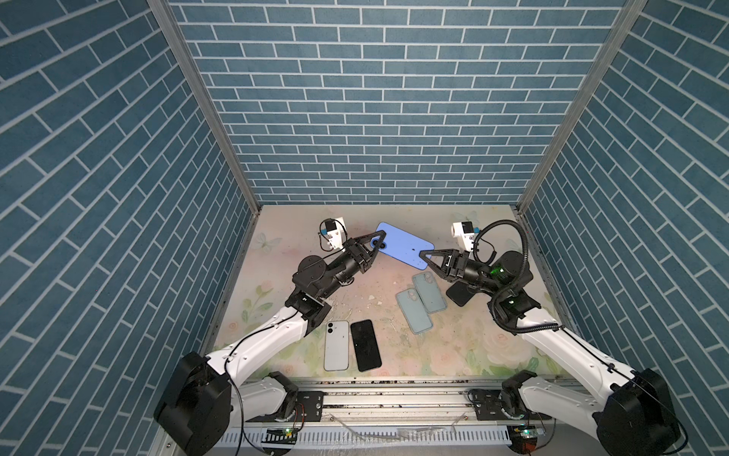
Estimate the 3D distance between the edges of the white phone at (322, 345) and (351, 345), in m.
0.086
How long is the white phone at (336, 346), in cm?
15.3
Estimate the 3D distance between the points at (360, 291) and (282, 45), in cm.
78.8
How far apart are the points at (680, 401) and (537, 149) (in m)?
0.816
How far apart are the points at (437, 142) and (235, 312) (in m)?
0.924
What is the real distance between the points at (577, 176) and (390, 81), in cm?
69.4
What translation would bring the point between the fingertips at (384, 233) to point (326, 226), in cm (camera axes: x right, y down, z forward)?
-13.9, -1.7, -0.8
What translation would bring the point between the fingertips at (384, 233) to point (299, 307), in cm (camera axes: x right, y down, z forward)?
-17.9, 15.4, -9.7
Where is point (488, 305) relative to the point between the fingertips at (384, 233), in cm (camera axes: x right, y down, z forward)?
22.5, 15.5, -7.1
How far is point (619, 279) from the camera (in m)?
0.775
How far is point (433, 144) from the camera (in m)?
1.033
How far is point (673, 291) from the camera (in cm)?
63.1
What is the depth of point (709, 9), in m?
0.566
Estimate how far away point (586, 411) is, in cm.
49.1
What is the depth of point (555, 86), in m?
0.881
